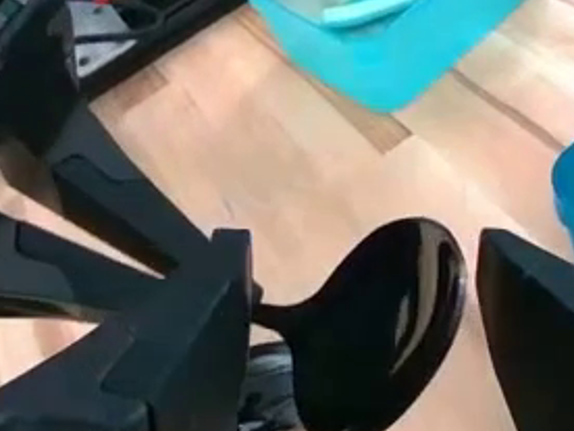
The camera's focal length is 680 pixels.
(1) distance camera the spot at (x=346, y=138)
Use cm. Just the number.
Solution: 39.8
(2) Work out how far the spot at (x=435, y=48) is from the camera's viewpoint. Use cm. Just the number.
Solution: 38.2
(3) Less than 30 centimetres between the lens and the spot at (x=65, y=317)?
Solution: yes
